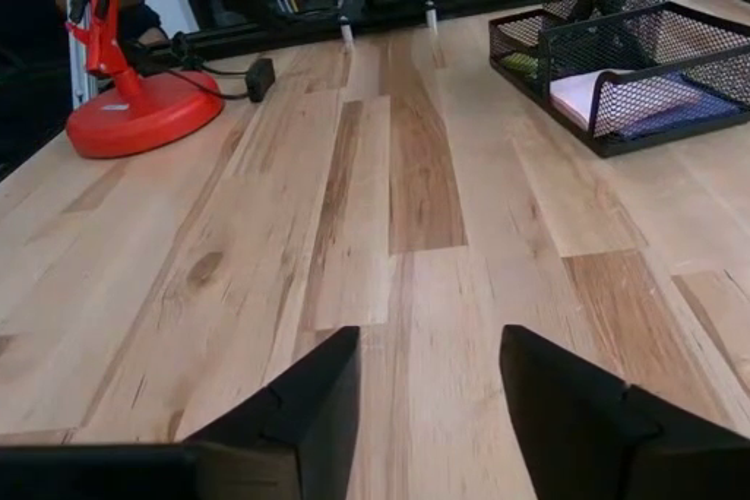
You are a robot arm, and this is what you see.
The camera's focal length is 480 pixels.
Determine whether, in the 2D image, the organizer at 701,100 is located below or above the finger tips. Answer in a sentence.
In the 2D image, the organizer at 701,100 is above the finger tips.

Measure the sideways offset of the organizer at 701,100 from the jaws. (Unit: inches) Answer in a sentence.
The lateral move that lines the hand up with the organizer at 701,100 is 7.3 in to the right.

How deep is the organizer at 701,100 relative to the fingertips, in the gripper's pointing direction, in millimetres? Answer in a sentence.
The forward distance from the fingertips along the approach axis to the organizer at 701,100 is 227 mm.

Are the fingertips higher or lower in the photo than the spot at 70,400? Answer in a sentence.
In the photo, the fingertips appear higher than the spot at 70,400.

